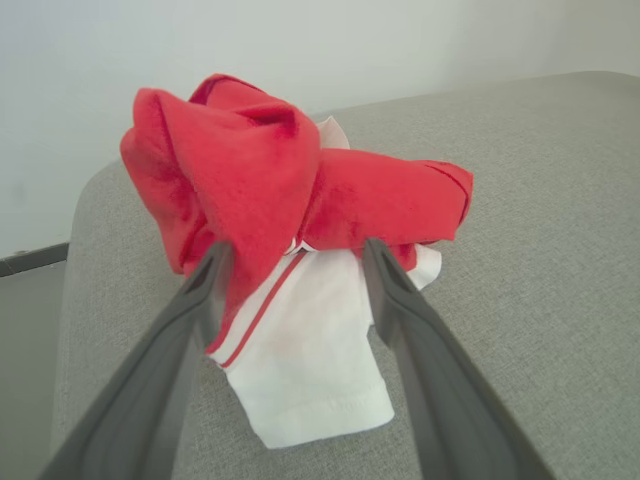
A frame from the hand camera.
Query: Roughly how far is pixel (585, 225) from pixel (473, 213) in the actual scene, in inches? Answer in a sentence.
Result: Between pixel (585, 225) and pixel (473, 213), the distance is 4.0 in.
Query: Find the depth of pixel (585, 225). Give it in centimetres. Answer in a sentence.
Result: Pixel (585, 225) appears at a camera distance of 32.4 cm.
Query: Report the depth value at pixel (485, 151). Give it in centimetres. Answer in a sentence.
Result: The range from the camera to pixel (485, 151) is 40.2 cm.
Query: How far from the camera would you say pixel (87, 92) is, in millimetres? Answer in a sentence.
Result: Looking through the camera, pixel (87, 92) is about 529 mm away.
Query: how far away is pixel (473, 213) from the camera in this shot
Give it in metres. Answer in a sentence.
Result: Pixel (473, 213) has a depth from the camera of 0.324 m.
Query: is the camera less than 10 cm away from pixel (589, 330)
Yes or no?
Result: no
